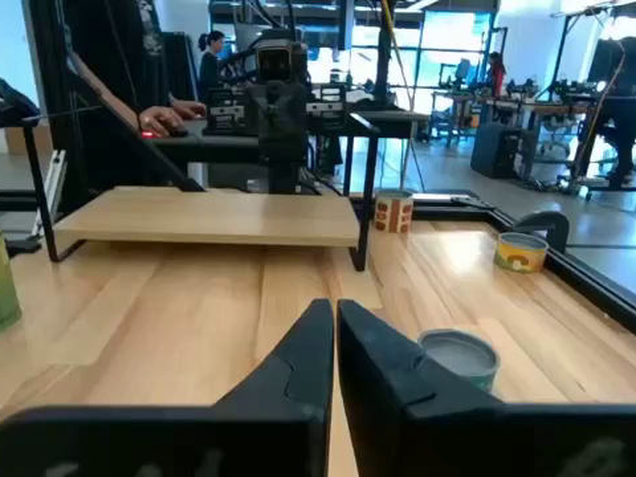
The depth of the spot at (x=634, y=256) is 3.005 m.
Straight-line distance, the spot at (x=366, y=105) to the spot at (x=372, y=449): 1.196 m.
The spot at (x=626, y=281) sits 2.624 m from the camera.
